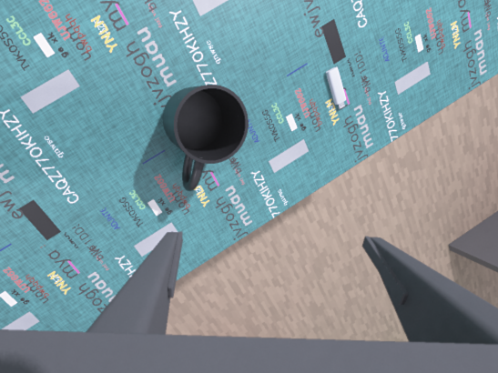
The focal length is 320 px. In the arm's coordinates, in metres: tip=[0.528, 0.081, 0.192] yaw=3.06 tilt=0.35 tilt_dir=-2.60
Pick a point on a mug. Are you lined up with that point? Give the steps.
Mug: pixel (205, 127)
Going straight down, the gripper lands at: (172, 146)
Offset right in the image ≈ 0.037 m
Offset up in the image ≈ 0.021 m
Image right, in the arm's axes = (cos(yaw), sin(yaw)) = (cos(3.06), sin(3.06)) = (-0.997, 0.082)
Image up, in the arm's axes = (-sin(yaw), cos(yaw)) = (-0.082, -0.997)
Move = offset right × image right + offset up × image up = 0.037 × (-0.997, 0.082) + 0.021 × (-0.082, -0.997) = (-0.039, -0.018) m
New position = tip + move = (0.528, 0.081) + (-0.039, -0.018) = (0.489, 0.063) m
Distance to move = √((-0.039)² + (-0.018)²) = 0.043 m
Lined up (within 0.02 m)? 0.043 ≥ 0.02, so no
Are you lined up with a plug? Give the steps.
Plug: pixel (336, 86)
Going straight down, the gripper lands at: (172, 146)
Offset right in the image ≈ 0.201 m
Offset up in the image ≈ 0.069 m
Image right, in the arm's axes = (cos(yaw), sin(yaw)) = (cos(3.06), sin(3.06)) = (-0.997, 0.082)
Image up, in the arm's axes = (-sin(yaw), cos(yaw)) = (-0.082, -0.997)
Move = offset right × image right + offset up × image up = 0.201 × (-0.997, 0.082) + 0.069 × (-0.082, -0.997) = (-0.206, -0.052) m
New position = tip + move = (0.528, 0.081) + (-0.206, -0.052) = (0.322, 0.029) m
Distance to move = √((-0.206)² + (-0.052)²) = 0.212 m
Lined up (within 0.02 m)? 0.212 ≥ 0.02, so no
